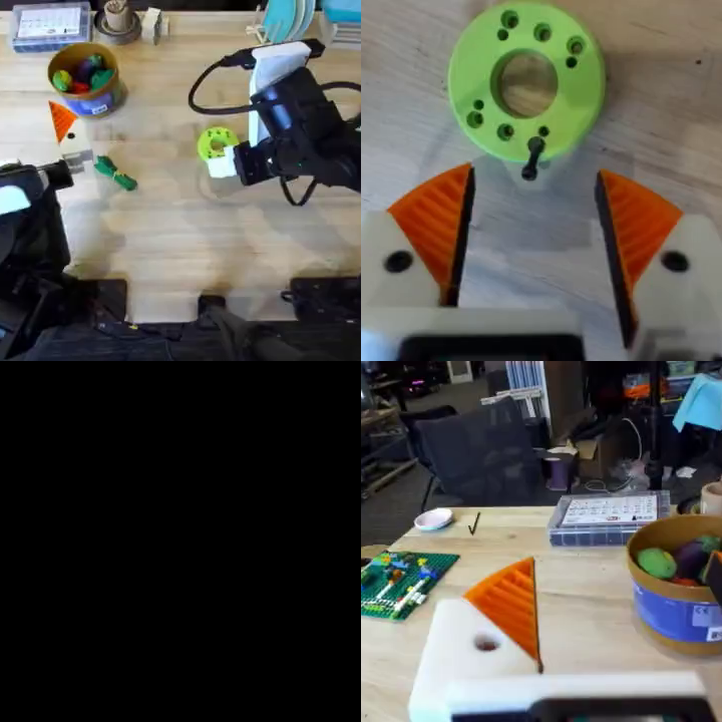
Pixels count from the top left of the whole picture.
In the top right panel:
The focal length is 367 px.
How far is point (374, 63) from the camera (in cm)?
23.2
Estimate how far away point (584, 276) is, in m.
0.240
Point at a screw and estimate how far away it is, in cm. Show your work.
Position in the image: (531, 158)
Edge pixels: (527, 179), (538, 137)
Size in pixels = sqrt((538 - 527)^2 + (179 - 137)^2) = 43 px
Actual size: about 2.5 cm
Depth = focal length * actual size / size in pixels = 367 * 2.5 / 43 = 21.3 cm
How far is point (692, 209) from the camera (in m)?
0.223
